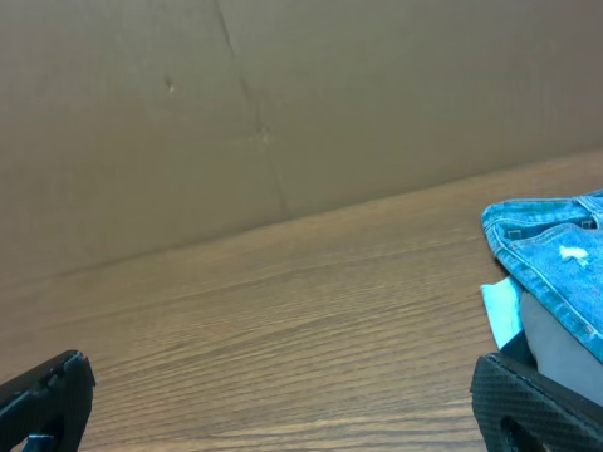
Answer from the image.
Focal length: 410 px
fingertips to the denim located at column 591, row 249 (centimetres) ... 34.5
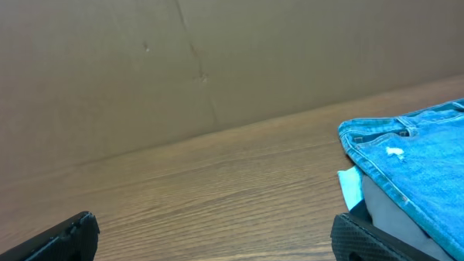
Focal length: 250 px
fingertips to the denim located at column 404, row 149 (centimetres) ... 34.7
